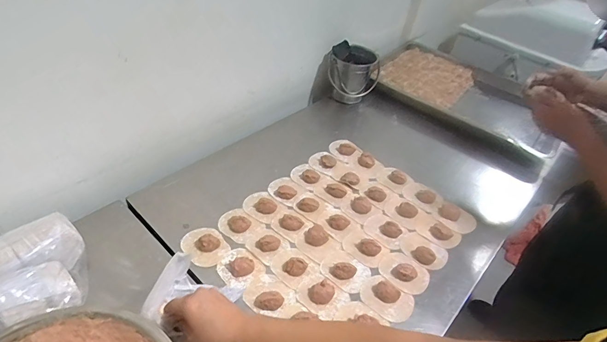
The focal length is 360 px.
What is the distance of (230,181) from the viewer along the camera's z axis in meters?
0.813

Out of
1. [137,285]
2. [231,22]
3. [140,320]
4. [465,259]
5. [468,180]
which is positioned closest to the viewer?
[140,320]

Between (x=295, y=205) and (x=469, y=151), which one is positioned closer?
(x=295, y=205)

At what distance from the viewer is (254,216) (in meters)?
0.745

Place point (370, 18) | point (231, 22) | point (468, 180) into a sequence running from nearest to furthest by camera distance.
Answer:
point (231, 22) → point (468, 180) → point (370, 18)

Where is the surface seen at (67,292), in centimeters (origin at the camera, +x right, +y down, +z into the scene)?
(-34.0, 17.6, 52.5)

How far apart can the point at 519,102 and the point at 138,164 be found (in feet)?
3.833

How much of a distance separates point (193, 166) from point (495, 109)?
0.982 metres

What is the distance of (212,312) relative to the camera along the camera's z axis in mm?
448

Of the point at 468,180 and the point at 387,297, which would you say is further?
the point at 468,180

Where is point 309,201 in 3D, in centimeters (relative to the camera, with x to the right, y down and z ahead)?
(1.3, 6.5, 77.3)

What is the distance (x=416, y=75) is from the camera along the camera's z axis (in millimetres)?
1250

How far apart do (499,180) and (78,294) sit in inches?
37.22

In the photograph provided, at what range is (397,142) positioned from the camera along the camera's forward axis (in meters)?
1.072

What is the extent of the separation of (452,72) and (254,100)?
746 millimetres

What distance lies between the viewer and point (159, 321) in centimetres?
49.3

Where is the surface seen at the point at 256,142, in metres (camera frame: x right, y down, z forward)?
(-0.115, -0.071, 0.897)

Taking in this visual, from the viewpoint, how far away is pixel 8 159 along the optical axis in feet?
1.965

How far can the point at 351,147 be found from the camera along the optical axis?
0.918 metres

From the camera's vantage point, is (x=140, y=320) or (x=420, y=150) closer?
(x=140, y=320)

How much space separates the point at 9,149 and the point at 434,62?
127.7 centimetres

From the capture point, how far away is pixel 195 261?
652 mm

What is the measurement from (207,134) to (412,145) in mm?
575
